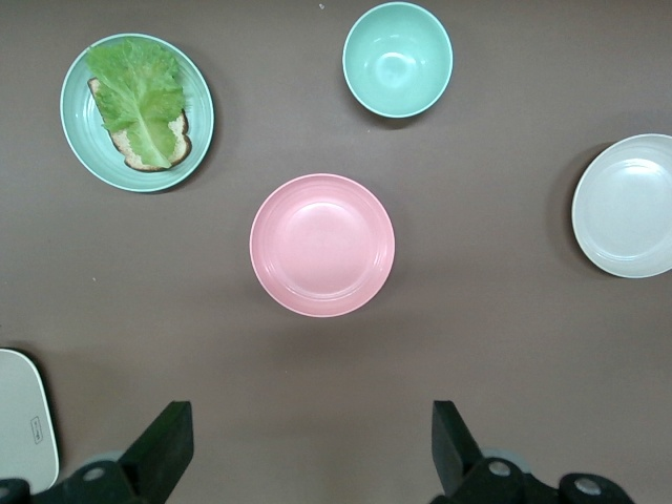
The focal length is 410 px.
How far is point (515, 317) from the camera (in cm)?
59.7
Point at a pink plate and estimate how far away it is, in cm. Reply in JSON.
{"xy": [322, 235], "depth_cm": 57.5}
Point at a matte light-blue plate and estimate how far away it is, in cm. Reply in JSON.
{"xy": [397, 51], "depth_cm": 53.1}
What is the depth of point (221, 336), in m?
0.60
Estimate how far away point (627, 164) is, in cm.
56.0
